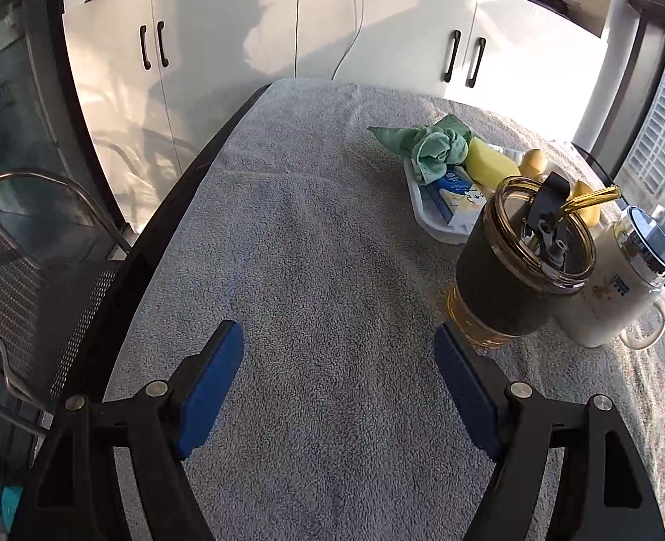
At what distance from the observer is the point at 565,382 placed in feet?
0.661

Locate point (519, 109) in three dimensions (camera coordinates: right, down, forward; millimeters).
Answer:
(469, -391, 597)

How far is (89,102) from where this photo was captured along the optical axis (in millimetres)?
662

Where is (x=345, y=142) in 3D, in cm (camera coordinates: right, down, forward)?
(1.8, -17.0, 39.0)

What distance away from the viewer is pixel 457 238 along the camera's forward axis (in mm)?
260

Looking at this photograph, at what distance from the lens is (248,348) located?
21.4cm

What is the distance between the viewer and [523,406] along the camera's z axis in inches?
2.66

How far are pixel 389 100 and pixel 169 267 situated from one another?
1.546 feet

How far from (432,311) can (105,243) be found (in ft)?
4.359

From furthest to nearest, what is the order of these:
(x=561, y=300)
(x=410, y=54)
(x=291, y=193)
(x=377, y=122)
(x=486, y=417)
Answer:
(x=410, y=54) → (x=377, y=122) → (x=291, y=193) → (x=561, y=300) → (x=486, y=417)

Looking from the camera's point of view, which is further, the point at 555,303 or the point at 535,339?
the point at 535,339

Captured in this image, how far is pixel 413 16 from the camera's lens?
1.551 feet

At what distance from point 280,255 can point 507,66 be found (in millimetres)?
684

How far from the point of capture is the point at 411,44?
1.728 feet

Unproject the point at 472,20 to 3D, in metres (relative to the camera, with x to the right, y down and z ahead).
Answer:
(0.301, -0.527, 0.452)

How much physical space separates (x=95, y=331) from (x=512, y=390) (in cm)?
28.7

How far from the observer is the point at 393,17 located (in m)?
0.482

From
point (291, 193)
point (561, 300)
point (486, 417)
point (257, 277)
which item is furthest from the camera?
point (291, 193)

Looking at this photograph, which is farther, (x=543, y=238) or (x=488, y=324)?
(x=488, y=324)

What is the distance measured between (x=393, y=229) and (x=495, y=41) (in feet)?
1.900

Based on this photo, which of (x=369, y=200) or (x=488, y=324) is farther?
(x=369, y=200)

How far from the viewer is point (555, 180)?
0.543ft

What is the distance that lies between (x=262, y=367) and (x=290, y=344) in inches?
1.04
